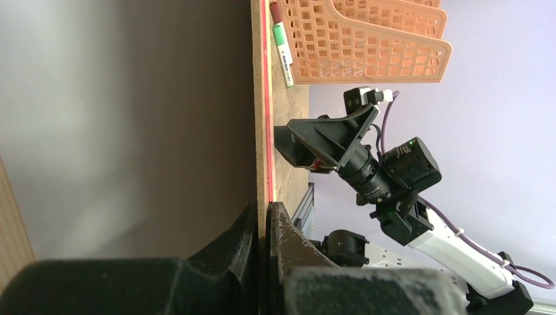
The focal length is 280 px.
please estimate depth for the spot at pixel [164, 14]
A rough figure will do.
8 inches
please estimate depth for the spot at pixel [285, 188]
A rough figure will do.
22 inches
please estimate depth for the spot at pixel [431, 214]
A rough figure will do.
18 inches
please estimate depth for the spot at pixel [192, 67]
A rough figure will do.
9 inches
please estimate depth for the spot at pixel [419, 57]
A rough figure will do.
18 inches
please estimate depth for the spot at pixel [450, 122]
A rough figure will do.
28 inches
